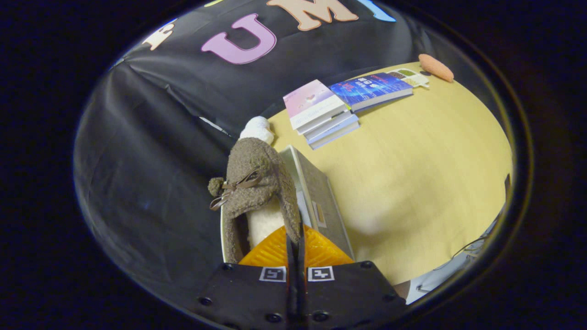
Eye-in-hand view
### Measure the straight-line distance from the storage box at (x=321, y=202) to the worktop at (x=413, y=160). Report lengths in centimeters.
26.4cm

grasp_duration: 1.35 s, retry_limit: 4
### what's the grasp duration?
The grasp duration is 1.35 s.

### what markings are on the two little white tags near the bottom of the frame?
black square fiducial-style patterns

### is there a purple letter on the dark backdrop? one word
Yes

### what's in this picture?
A fisheye view from a gripper over a yellow table with some books and a box holding a brown knitted item, with colourful letters on a black backdrop behind.

